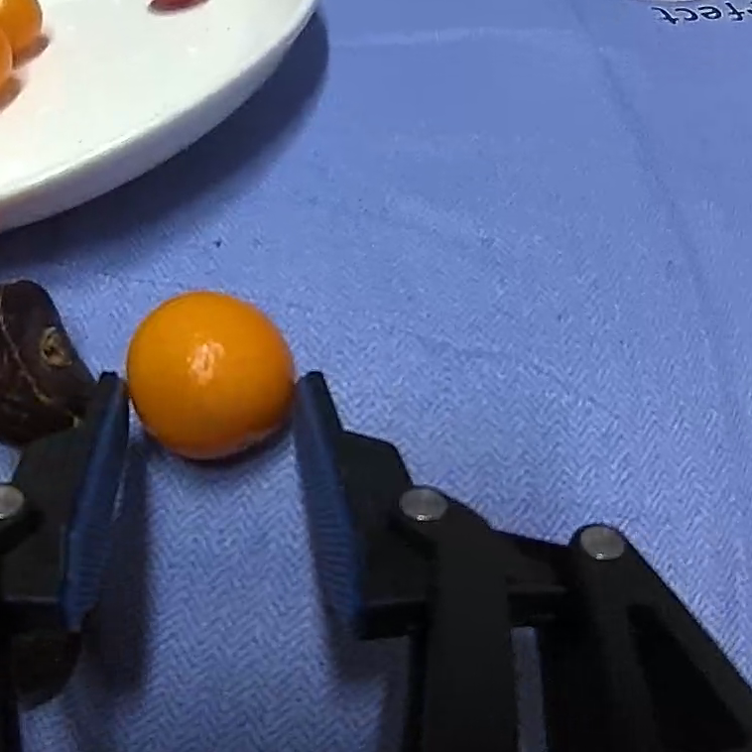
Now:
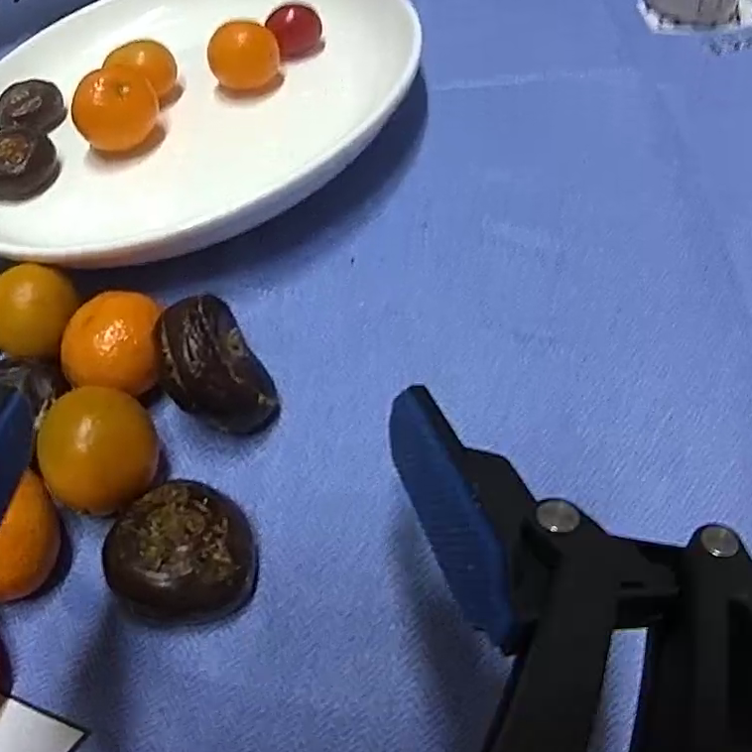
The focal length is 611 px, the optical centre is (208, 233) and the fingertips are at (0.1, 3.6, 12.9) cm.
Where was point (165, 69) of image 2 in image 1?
[27, 18]
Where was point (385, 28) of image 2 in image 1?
out of view
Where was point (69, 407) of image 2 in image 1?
out of view
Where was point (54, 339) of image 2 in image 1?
out of view
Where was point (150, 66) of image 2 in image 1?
[9, 14]
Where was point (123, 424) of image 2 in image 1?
out of view
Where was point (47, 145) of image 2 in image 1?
out of view
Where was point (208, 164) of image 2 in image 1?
[62, 123]
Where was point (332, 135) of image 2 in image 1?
[205, 87]
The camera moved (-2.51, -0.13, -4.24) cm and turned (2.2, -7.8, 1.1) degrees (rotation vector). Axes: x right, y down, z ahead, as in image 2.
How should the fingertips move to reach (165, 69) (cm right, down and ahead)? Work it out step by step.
Same point in image 1: (27, 18)
Lens distortion: too large to triangulate
Estimated depth ≈ 30.2 cm
Right of the camera ≈ -2.2 cm
Down from the camera ≈ -8.3 cm
From the fingertips = (right, down, depth) - fingertips = (-2.2, -8.3, 30.2) - (0.1, 3.6, 12.9) = (-2.3, -11.9, 17.3) cm
Between the fingers? no
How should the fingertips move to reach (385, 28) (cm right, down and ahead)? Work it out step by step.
Same point in image 1: out of view, so can't triangulate
Estimated depth ≈ 27.8 cm
Right of the camera ≈ 8.6 cm
Down from the camera ≈ -10.0 cm
From the fingertips = (right, down, depth) - fingertips = (8.6, -10.0, 27.8) - (0.1, 3.6, 12.9) = (8.5, -13.6, 14.9) cm
Between the fingers? no
